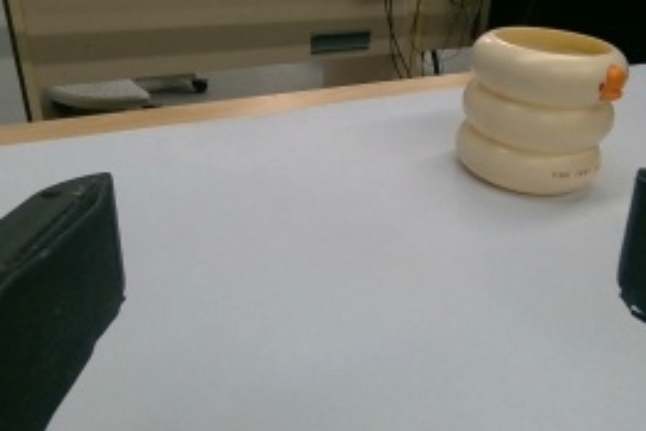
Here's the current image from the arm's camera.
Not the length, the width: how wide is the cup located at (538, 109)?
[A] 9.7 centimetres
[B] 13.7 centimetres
A
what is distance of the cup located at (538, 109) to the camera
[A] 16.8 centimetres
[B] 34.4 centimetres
B
